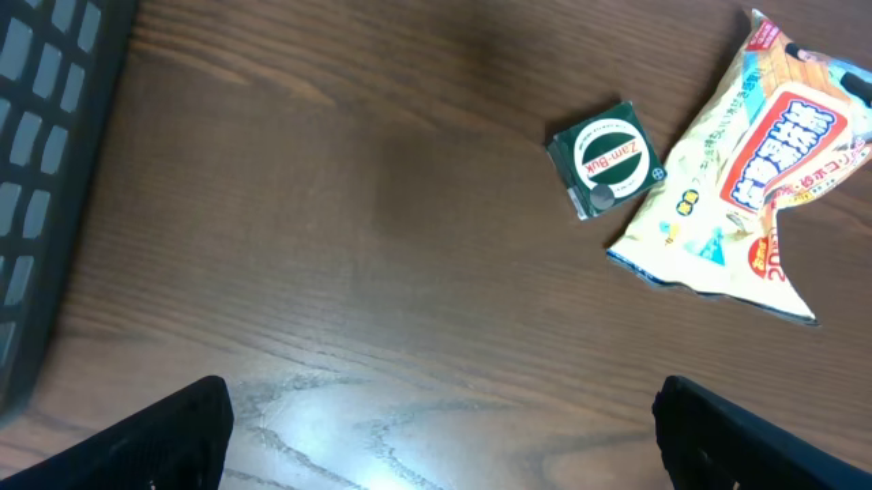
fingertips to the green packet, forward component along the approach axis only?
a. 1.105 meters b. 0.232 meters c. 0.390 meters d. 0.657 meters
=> b.
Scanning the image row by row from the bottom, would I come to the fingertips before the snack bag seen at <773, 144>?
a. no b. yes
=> b.
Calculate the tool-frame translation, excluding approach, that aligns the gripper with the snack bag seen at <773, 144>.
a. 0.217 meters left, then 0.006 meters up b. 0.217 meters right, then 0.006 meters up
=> b.
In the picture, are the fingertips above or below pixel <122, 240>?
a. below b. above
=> a.
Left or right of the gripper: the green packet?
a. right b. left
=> a.
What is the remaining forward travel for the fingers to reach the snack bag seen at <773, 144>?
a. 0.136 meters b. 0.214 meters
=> b.
